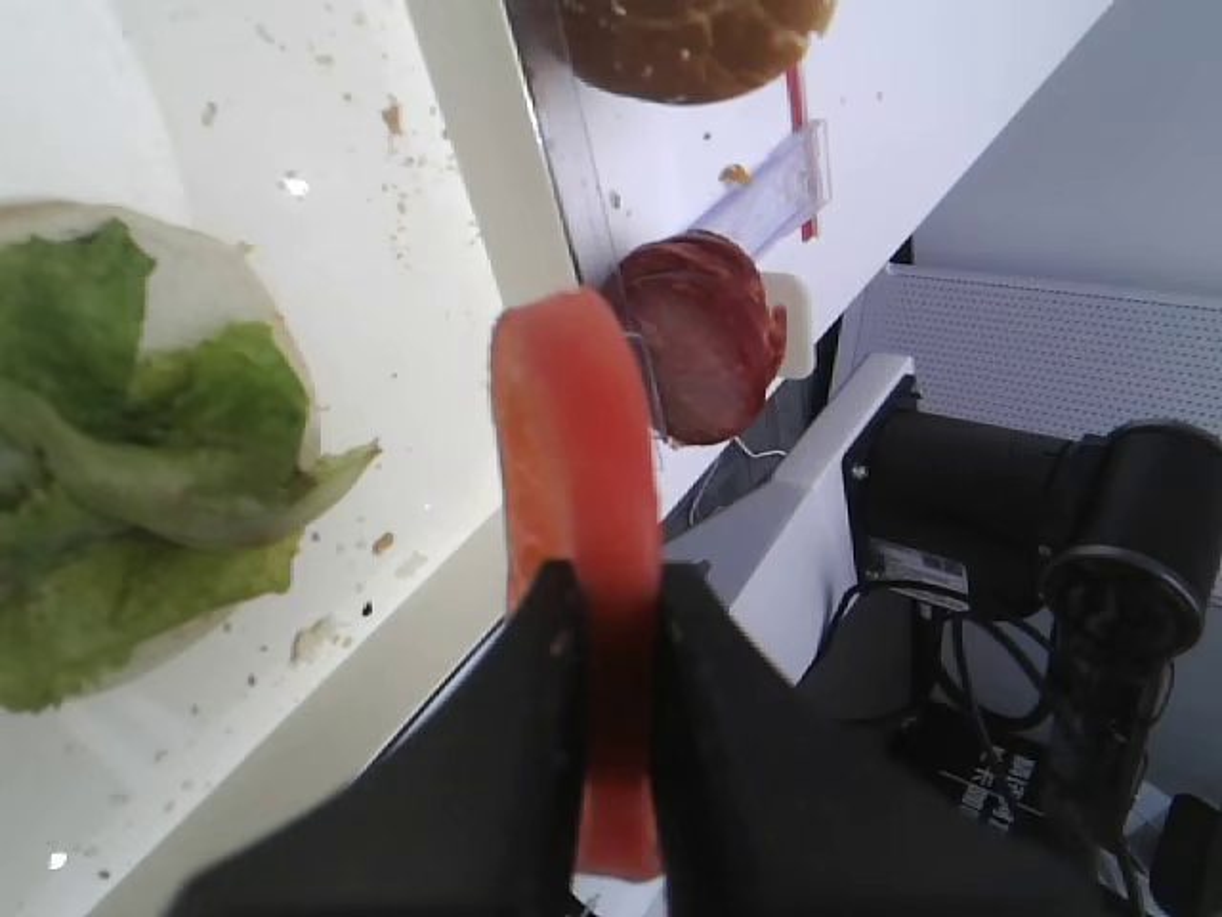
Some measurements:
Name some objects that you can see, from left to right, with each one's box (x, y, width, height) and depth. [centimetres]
green lettuce leaf: [0, 535, 298, 176], 16.9 cm
white tray: [0, 0, 500, 917], 21.2 cm
green lettuce leaf: [0, 220, 155, 216], 15.6 cm
green lettuce leaf: [0, 382, 378, 166], 16.0 cm
green lettuce leaf: [124, 323, 185, 166], 18.1 cm
bread slice: [558, 0, 278, 103], 22.7 cm
clear plastic piece: [693, 120, 138, 140], 38.7 cm

